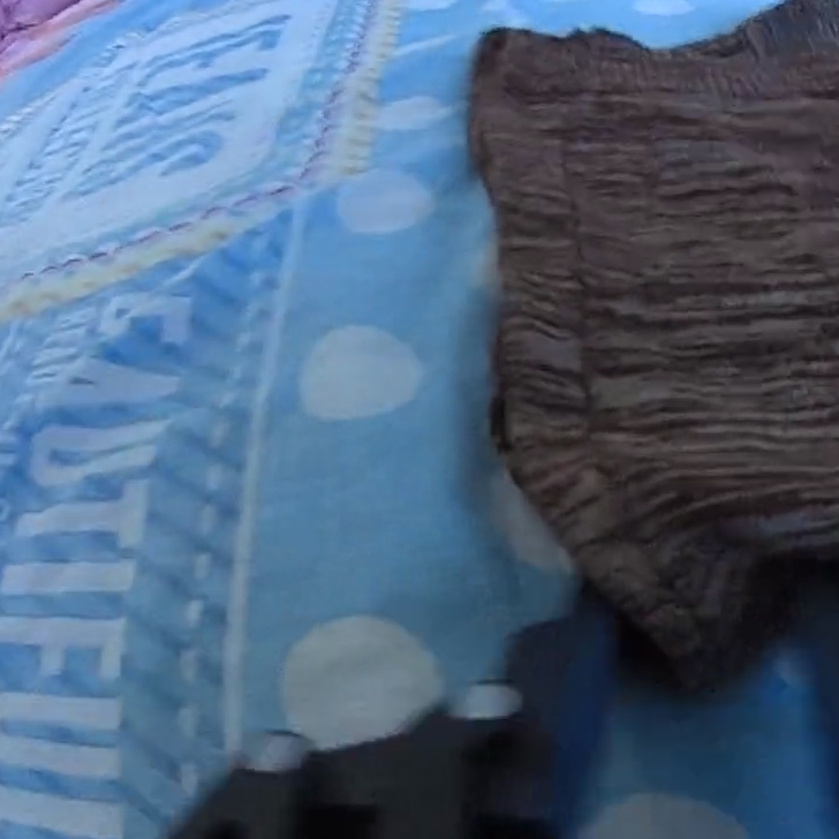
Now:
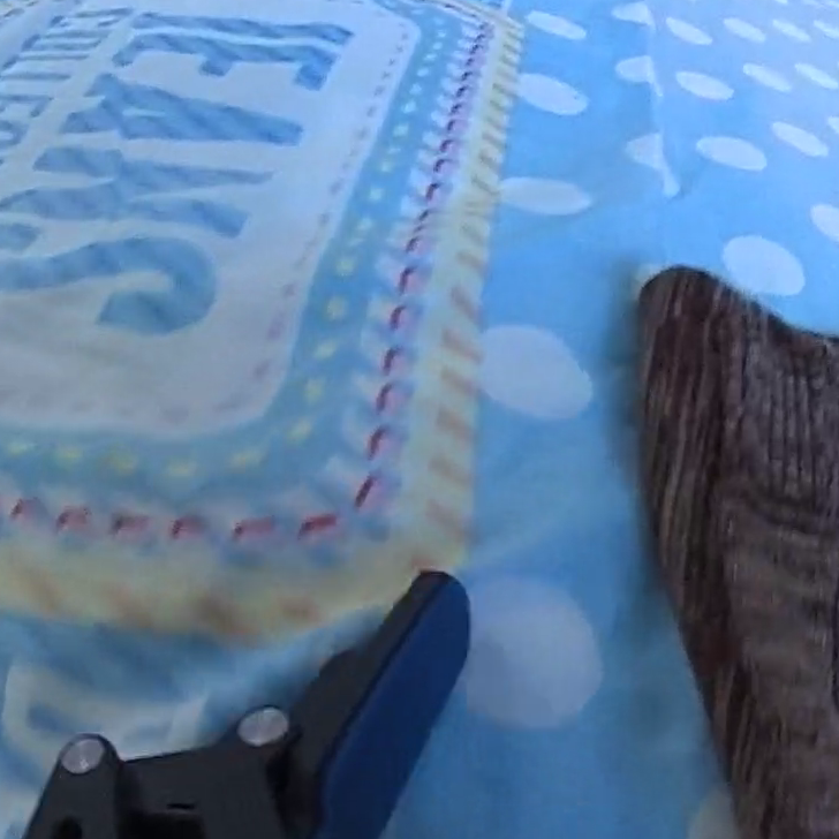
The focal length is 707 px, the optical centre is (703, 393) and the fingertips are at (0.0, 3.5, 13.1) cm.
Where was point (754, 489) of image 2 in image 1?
[513, 89]
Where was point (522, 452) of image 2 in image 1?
[400, 142]
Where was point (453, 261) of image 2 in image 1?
[358, 81]
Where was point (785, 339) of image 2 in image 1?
[555, 38]
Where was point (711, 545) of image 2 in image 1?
[481, 119]
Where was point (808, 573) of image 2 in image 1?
[547, 118]
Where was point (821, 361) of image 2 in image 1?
[579, 39]
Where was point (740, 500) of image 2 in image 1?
[499, 91]
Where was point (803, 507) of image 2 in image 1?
[551, 94]
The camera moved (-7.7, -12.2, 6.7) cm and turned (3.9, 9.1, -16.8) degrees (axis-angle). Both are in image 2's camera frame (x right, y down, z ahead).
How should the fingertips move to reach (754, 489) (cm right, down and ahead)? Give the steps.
Same point in image 1: (513, 89)
Lens distortion: too large to triangulate
Depth by eye ~ 14.8 cm
Right of the camera = (x - centre x) * depth / focal length = (754 - 703) * 14.8 / 707 = 1.1 cm
Down from the camera = (y - centre y) * depth / focal length = (489 - 393) * 14.8 / 707 = 2.0 cm
Offset = (right, down, depth) - fingertips = (1.1, 2.0, 14.8) - (0.0, 3.5, 13.1) = (1.1, -1.5, 1.7) cm
Is that point where the fingertips would close? no
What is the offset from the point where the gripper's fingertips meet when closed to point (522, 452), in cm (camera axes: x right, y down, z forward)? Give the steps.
Same point in image 1: (400, 142)
Lens distortion: too large to triangulate
Depth by eye ~ 14.6 cm
Right of the camera = (x - centre x) * depth / focal length = (522 - 703) * 14.6 / 707 = -3.7 cm
Down from the camera = (y - centre y) * depth / focal length = (452 - 393) * 14.6 / 707 = 1.2 cm
Offset = (right, down, depth) - fingertips = (-3.7, 1.2, 14.6) - (0.0, 3.5, 13.1) = (-3.7, -2.3, 1.5) cm
Is that point where the fingertips would close? no
